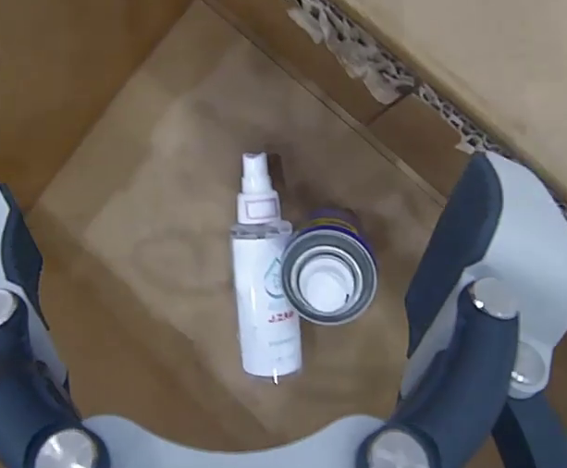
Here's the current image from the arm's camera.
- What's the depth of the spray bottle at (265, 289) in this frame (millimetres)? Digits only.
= 276
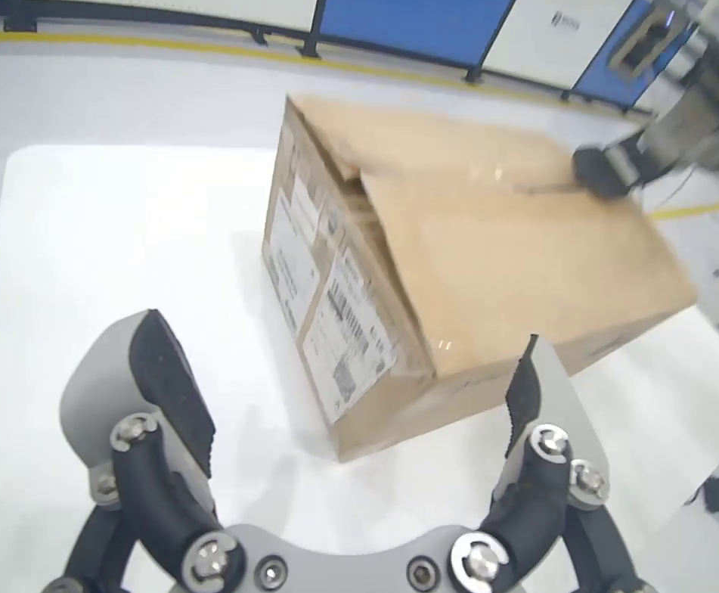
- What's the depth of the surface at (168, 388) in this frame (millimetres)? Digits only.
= 90
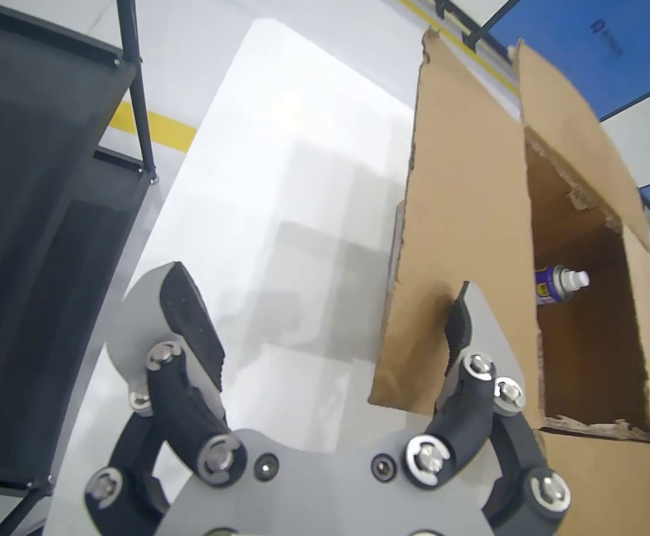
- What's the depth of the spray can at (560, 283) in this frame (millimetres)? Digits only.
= 305
